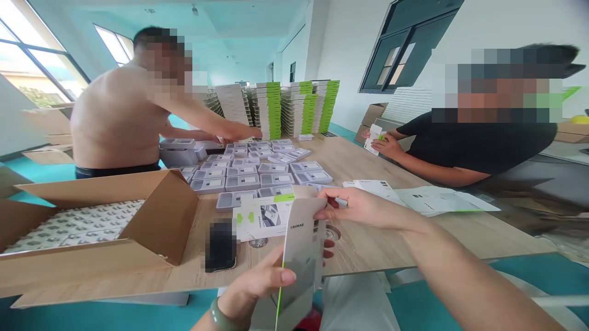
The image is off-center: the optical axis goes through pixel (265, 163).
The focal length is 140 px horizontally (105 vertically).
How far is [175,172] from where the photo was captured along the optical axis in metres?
0.433

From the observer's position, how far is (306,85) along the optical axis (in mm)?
968

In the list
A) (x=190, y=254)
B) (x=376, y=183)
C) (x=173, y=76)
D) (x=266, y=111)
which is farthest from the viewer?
(x=266, y=111)

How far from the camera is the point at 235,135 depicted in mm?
605

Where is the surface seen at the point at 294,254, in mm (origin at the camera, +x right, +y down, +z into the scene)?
(40, 169, 199)

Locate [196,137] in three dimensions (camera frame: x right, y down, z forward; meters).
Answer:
(-0.415, -0.209, 0.868)

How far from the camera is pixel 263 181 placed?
58.9 cm

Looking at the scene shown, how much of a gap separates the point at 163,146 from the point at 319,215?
779mm

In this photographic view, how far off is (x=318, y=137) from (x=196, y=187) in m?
0.957

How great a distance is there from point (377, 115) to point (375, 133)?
1.902 m

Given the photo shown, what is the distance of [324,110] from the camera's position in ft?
3.560

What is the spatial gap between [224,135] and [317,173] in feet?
1.481

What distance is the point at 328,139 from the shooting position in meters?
1.064

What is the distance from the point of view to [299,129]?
3.553ft

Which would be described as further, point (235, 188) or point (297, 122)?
point (297, 122)

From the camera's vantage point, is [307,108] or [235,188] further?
[307,108]

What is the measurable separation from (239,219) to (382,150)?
760mm

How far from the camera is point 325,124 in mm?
1141

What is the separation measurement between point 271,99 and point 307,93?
0.264m

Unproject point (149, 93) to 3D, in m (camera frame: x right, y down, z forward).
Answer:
(-0.411, -0.328, 0.506)

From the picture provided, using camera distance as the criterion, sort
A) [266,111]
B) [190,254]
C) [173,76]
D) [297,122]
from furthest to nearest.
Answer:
[297,122] > [266,111] > [173,76] > [190,254]

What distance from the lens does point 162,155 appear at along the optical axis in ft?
2.254

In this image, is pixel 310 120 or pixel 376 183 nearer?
pixel 376 183
